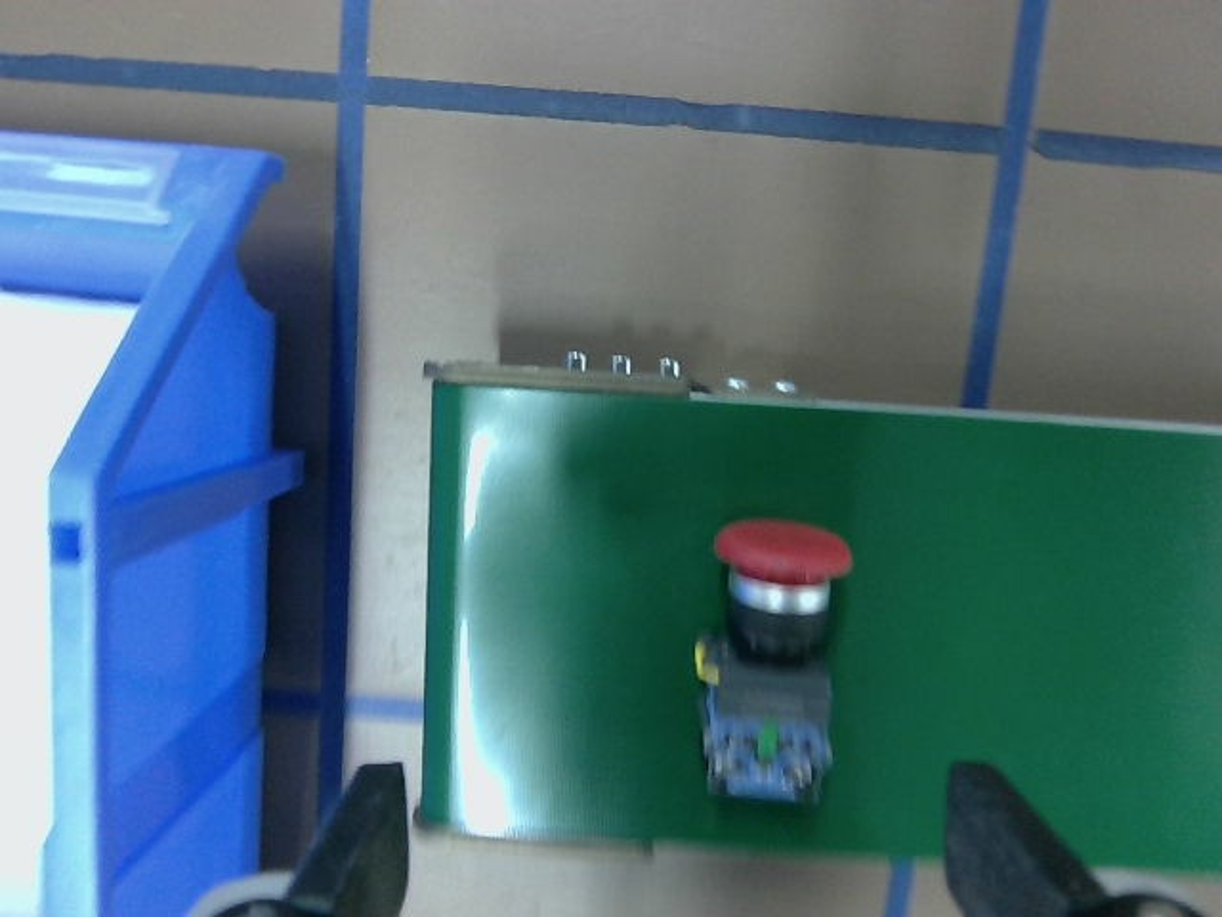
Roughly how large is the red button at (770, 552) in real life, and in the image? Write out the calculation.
Physical size ~ 4.1 cm
Edge pixels: (715, 552), (850, 552)
Size in the image = 850 - 715 = 135 px
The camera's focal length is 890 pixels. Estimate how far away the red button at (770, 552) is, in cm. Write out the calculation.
Distance from the camera = focal length * physical size / size in the image = 890 * 4.1 / 135 = 27.0 cm
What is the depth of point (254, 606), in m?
0.337
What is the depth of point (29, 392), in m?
0.312
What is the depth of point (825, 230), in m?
0.328
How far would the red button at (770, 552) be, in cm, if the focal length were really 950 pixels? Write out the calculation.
Distance from the camera = focal length * physical size / size in the image = 950 * 4.1 / 135 = 28.9 cm
